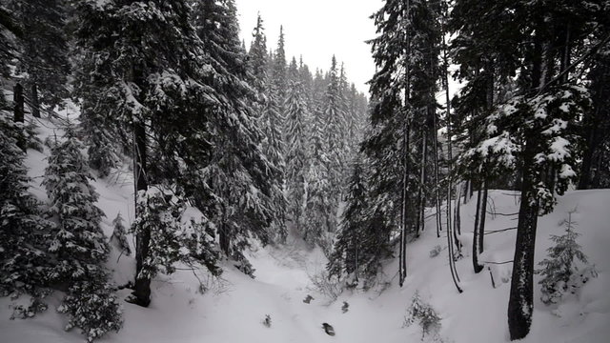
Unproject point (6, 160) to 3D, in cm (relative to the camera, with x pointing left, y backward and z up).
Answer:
(694, -644, 25)

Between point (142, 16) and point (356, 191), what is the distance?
49.2 ft

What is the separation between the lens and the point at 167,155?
8578 mm

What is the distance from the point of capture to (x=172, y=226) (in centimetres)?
781

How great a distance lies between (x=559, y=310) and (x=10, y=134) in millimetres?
14029

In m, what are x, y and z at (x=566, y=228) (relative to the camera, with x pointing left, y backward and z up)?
(-8.28, -8.77, -1.80)

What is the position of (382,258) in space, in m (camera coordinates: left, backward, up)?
(-4.96, -17.70, -5.57)

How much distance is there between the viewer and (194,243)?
8.12m

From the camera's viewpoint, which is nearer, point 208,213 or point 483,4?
point 483,4

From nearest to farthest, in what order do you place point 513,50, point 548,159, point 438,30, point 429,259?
point 548,159 → point 513,50 → point 438,30 → point 429,259

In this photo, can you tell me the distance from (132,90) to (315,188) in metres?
25.9

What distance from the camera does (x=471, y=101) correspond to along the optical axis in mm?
10414

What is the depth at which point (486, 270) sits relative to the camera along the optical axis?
10227mm

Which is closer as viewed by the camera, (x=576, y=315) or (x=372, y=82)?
(x=576, y=315)

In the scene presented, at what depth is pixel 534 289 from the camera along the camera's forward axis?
788cm

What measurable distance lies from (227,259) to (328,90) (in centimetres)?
2610

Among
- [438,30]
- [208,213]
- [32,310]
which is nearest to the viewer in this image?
[32,310]

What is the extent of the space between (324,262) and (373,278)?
1734cm

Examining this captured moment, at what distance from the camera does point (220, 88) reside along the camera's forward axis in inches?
564

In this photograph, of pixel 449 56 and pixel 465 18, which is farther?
pixel 449 56

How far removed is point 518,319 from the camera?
704cm

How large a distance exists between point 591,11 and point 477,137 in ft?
10.9

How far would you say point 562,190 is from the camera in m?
5.22
